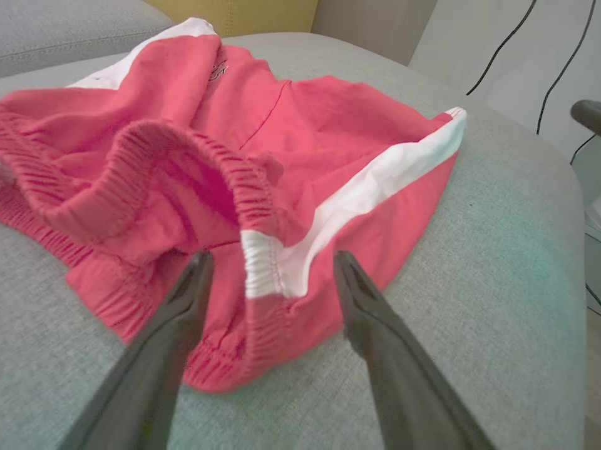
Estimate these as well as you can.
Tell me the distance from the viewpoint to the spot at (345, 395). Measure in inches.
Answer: ~4.7 in
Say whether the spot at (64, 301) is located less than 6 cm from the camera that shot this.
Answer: no
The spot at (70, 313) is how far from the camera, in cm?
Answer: ~10.6 cm
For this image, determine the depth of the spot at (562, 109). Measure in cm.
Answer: ~80.0 cm
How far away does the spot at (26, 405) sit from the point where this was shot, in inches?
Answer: ~3.3 in
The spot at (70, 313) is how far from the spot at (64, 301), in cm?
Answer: ~0.6 cm
